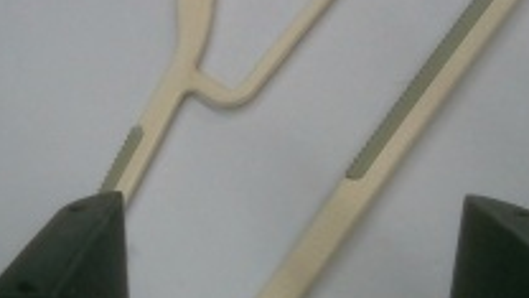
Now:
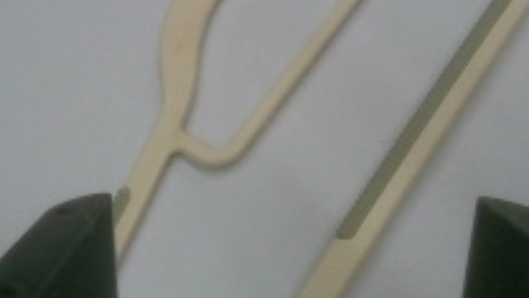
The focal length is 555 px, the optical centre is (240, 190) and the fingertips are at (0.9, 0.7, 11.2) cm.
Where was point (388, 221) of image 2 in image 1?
[399, 163]
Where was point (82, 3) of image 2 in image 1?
out of view
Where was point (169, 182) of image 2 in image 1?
[181, 120]
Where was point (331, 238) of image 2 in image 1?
[341, 177]
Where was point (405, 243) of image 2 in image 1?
[415, 185]
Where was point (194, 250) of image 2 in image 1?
[204, 189]
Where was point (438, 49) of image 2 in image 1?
out of view
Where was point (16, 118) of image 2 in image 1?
[34, 57]
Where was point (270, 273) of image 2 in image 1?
[278, 212]
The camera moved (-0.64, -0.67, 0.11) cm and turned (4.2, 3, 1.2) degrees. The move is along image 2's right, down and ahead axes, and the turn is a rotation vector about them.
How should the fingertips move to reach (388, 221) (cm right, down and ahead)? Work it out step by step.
Match in image 1: (399, 163)
Lens distortion: small
With the camera's turn undone = (399, 163) rotated by (-4.2, -3, -1.2) degrees = (368, 201)
Shift in x = 368 - 388 = -20 px
Pixels from centre = 368 - 240 = 128 px
Depth = (focal length · move right - pixels from centre · move ahead) / shift = (555 · (-0.64) - 128 · 0.11) / (-20) = (-355.2 - 14.08) / (-20) = -369.28 / (-20) = 18.5 cm
Right of the camera = (x - centre x) · depth / focal length = (388 - 240) · 18.5 / 555 = 4.9 cm
Down from the camera = (y - centre y) · depth / focal length = (221 - 190) · 18.5 / 555 = 1.0 cm
Offset = (right, down, depth) - fingertips = (4.9, 1.0, 18.5) - (0.9, 0.7, 11.2) = (4.0, 0.3, 7.3) cm
Between the fingers? no
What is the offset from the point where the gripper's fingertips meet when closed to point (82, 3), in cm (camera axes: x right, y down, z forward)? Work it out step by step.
Match in image 1: out of view, so can't triangulate
Depth by eye ≈ 24.3 cm
Right of the camera = (x - centre x) · depth / focal length = (82 - 240) · 24.3 / 555 = -6.9 cm
Down from the camera = (y - centre y) · depth / focal length = (3 - 190) · 24.3 / 555 = -8.2 cm
Offset = (right, down, depth) - fingertips = (-6.9, -8.2, 24.3) - (0.9, 0.7, 11.2) = (-7.8, -8.9, 13.1) cm
Between the fingers? no
